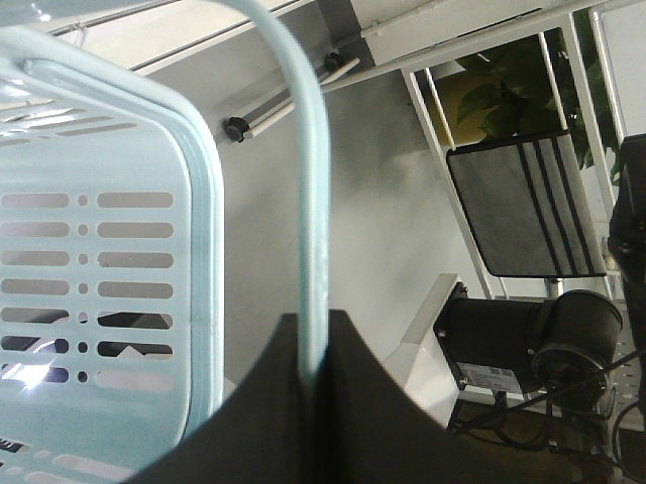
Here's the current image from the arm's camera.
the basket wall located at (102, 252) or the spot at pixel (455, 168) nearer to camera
The basket wall located at (102, 252).

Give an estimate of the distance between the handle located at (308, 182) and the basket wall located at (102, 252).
Approximately 8.5 inches.

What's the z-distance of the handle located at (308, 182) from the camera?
Approximately 3.9 inches.

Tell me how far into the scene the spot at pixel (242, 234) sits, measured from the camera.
Approximately 51.5 inches.

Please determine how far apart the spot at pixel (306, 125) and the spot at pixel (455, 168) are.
Approximately 50.2 inches.

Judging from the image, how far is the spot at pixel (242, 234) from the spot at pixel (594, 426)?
Approximately 37.5 inches.

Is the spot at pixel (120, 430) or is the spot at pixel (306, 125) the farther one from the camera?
The spot at pixel (120, 430).

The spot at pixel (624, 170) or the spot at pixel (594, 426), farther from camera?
The spot at pixel (594, 426).

